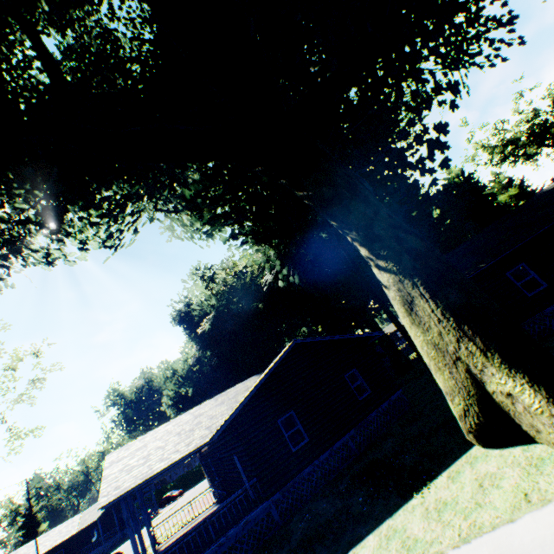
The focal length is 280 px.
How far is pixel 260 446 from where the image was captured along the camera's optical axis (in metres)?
13.3

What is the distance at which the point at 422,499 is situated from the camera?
7.80 meters

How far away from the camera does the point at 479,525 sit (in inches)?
230

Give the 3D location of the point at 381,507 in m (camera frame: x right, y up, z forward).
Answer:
(3.27, -7.22, 8.67)

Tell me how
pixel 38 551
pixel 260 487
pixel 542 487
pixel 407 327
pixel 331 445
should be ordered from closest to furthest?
1. pixel 542 487
2. pixel 407 327
3. pixel 260 487
4. pixel 331 445
5. pixel 38 551

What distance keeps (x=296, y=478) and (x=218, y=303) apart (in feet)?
65.5

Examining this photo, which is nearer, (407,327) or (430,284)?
(430,284)

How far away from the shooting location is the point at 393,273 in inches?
385

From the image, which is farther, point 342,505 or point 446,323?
point 342,505

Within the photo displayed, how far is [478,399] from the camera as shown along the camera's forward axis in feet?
26.6

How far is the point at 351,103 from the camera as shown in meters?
17.5

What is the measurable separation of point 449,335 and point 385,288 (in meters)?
2.69

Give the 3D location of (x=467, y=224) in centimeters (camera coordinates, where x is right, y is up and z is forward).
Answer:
(4104, 1126, 5956)

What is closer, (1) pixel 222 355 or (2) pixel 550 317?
(2) pixel 550 317

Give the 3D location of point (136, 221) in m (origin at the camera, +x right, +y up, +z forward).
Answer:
(-7.99, 3.17, 15.73)

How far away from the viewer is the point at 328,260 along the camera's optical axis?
2734 cm

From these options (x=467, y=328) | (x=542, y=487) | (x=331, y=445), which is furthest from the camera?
(x=331, y=445)

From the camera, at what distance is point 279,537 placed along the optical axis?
36.0ft

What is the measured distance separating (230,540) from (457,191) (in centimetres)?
6657

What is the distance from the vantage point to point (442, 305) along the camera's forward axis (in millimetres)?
8586

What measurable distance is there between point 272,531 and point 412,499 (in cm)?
695

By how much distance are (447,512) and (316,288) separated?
19.8m

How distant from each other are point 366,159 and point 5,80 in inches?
734
